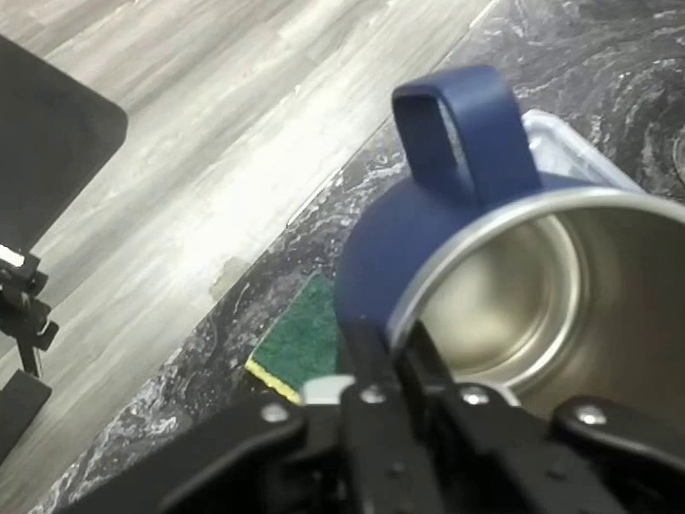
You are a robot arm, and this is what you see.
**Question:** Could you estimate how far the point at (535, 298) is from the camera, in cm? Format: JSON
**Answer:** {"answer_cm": 22.2}

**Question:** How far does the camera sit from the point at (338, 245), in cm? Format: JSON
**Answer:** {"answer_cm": 50.0}

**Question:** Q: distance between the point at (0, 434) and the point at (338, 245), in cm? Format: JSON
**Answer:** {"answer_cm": 90.5}

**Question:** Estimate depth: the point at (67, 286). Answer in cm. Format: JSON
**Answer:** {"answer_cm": 132.4}

